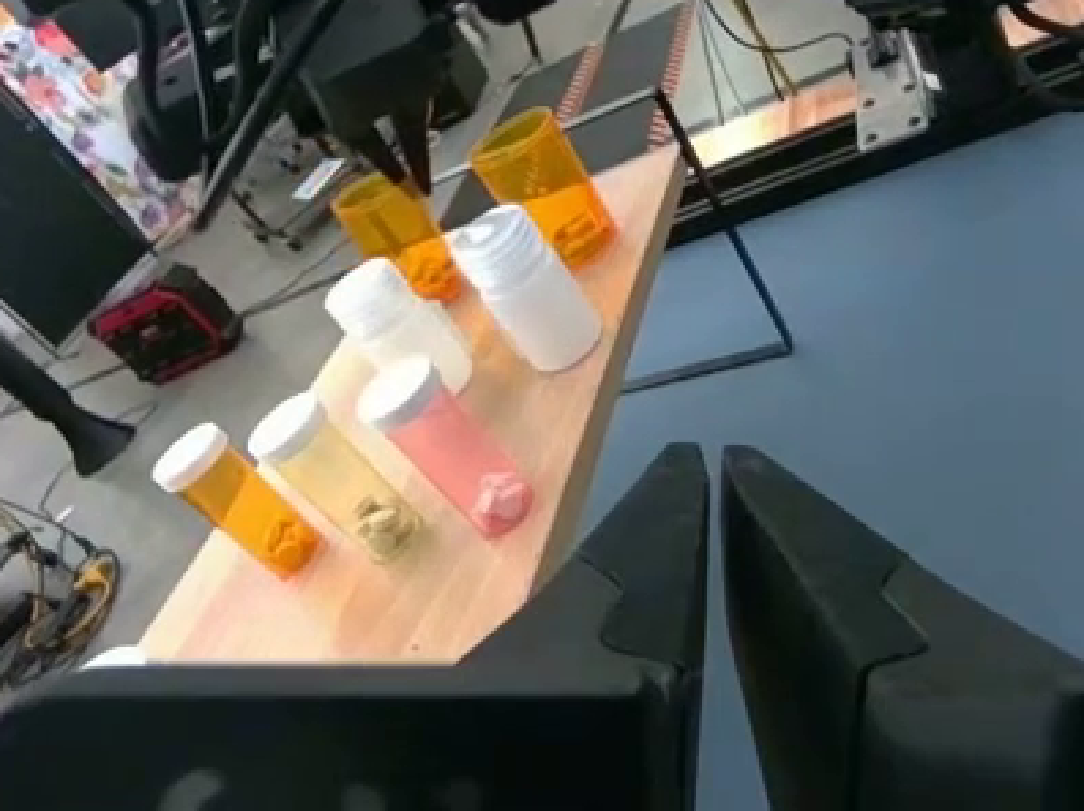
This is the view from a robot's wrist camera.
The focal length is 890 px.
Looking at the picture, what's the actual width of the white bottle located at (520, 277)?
3.2 centimetres

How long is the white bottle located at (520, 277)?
6.5 centimetres

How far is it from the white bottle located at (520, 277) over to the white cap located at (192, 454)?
13.0 centimetres

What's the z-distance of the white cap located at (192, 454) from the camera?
30.8 centimetres

